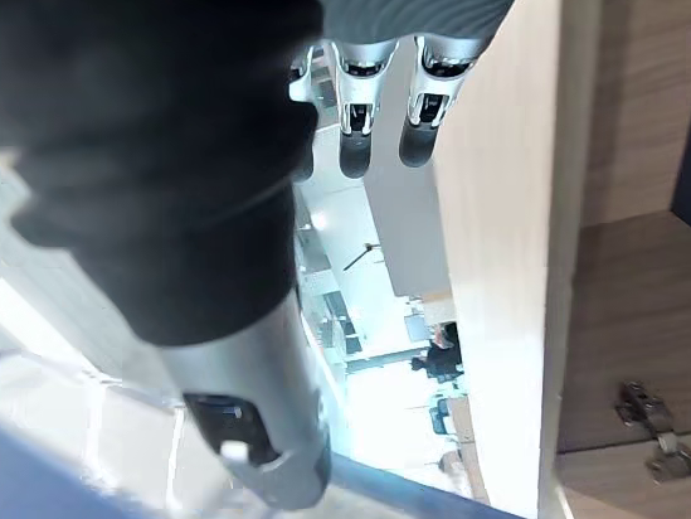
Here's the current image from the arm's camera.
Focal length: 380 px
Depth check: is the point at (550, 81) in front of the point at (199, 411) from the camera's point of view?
Nope
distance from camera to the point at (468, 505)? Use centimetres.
10.5
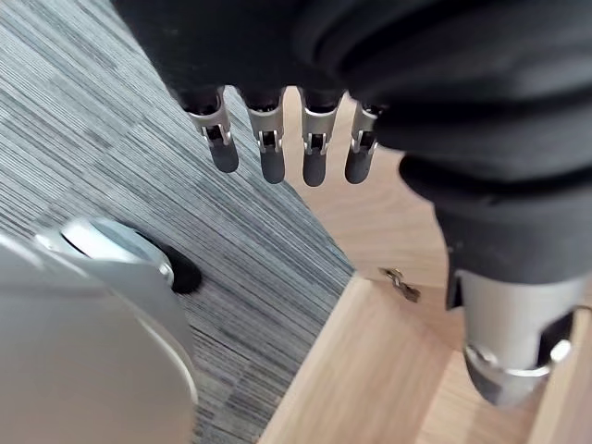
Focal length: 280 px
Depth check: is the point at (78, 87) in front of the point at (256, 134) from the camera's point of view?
Nope
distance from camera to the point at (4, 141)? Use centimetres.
45.1
